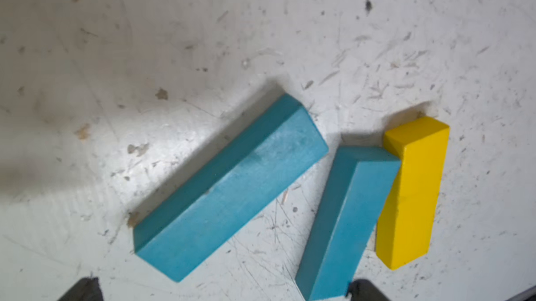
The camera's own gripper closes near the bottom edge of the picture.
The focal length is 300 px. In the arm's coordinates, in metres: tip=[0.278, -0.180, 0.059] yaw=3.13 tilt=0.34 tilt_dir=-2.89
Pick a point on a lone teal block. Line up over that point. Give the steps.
Lone teal block: pixel (229, 188)
Where the gripper would land: (197, 219)
Error right in the image ≈ 0.014 m
Error up in the image ≈ 0.012 m
Image right, in the arm's axes = (cos(yaw), sin(yaw)) = (cos(3.13), sin(3.13)) = (-1.000, 0.012)
Image up, in the arm's axes = (-sin(yaw), cos(yaw)) = (-0.012, -1.000)
Move = error right × image right + error up × image up = 0.014 × (-1.000, 0.012) + 0.012 × (-0.012, -1.000) = (-0.014, -0.012) m
Goal = tip + move = (0.278, -0.180) + (-0.014, -0.012) = (0.264, -0.192) m
Length of the move = √((-0.014)² + (-0.012)²) = 0.018 m
Already lined up (within 0.02 m)? 0.018 < 0.02, so yes
